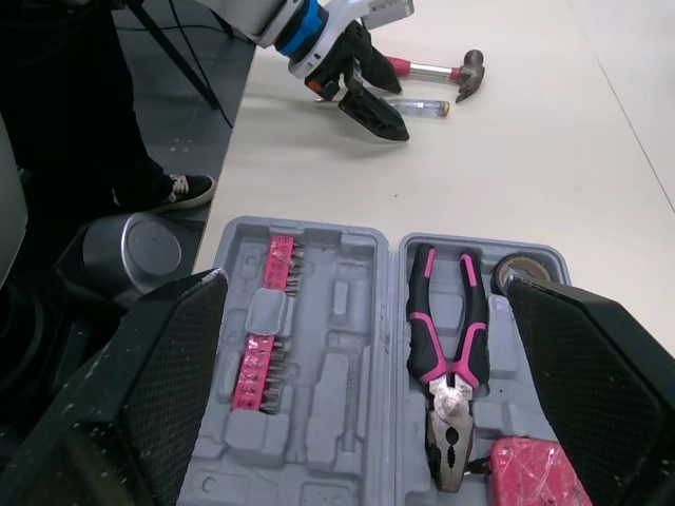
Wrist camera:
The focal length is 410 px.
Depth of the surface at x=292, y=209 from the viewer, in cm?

Around 33.8cm.

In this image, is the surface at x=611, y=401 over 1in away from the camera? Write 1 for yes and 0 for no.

1

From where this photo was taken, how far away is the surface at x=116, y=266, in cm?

Somewhere near 36.1cm.

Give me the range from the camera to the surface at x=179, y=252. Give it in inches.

About 16.1in from the camera.

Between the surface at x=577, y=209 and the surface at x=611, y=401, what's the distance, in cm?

Roughly 32.5cm.

